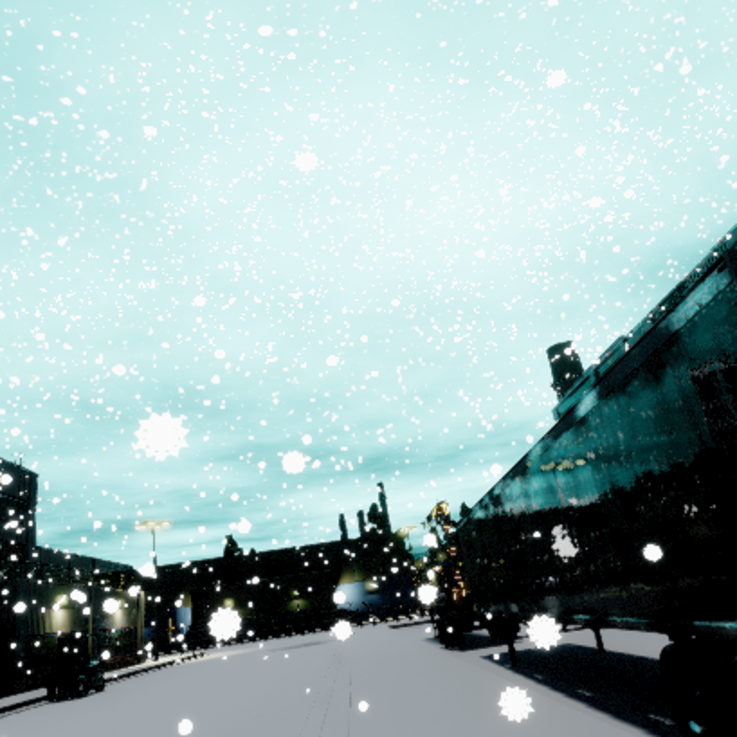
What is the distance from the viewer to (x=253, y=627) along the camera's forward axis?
6316 cm

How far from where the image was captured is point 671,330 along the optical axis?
5310 millimetres

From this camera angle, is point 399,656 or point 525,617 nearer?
point 525,617

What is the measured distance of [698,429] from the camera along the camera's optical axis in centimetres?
505

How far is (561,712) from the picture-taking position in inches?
236

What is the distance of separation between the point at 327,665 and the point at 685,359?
17780 millimetres

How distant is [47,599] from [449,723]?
29101mm

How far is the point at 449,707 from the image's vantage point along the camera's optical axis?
23.6 ft

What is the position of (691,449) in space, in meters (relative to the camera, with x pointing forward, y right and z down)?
(5.19, 2.91, 0.78)

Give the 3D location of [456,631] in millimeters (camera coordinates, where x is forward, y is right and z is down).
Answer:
(20089, 3197, 9681)

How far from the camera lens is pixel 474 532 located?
614 inches

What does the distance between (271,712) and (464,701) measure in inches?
196

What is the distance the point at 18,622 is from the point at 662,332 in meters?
29.6

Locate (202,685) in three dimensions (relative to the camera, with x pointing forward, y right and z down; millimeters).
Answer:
(18309, -5540, 10744)

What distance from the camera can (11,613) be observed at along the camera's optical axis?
25.0 m

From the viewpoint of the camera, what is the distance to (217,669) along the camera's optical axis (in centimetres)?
2518

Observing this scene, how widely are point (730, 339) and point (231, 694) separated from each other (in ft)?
48.9

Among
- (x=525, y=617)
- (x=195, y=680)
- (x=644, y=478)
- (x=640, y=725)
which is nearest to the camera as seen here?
(x=644, y=478)

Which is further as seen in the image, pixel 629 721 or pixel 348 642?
pixel 348 642

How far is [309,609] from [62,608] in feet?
133

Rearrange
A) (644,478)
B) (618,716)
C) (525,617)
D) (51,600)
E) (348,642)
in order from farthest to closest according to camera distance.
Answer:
1. (51,600)
2. (348,642)
3. (525,617)
4. (618,716)
5. (644,478)

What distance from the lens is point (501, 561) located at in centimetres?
1286
